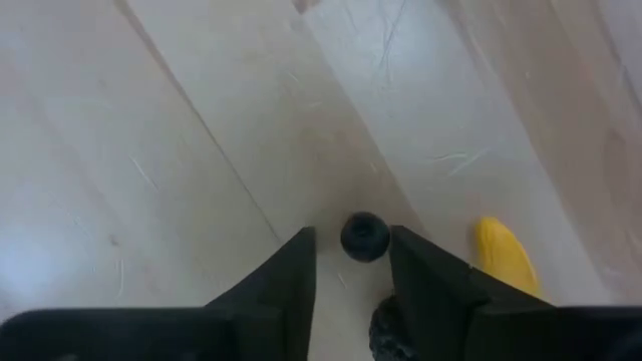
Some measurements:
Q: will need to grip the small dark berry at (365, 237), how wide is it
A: ~1.6 centimeters
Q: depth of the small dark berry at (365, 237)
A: ~10.4 centimeters
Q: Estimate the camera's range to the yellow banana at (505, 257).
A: ~10.2 centimeters
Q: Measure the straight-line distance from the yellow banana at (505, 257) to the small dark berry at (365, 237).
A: ~4.4 centimeters
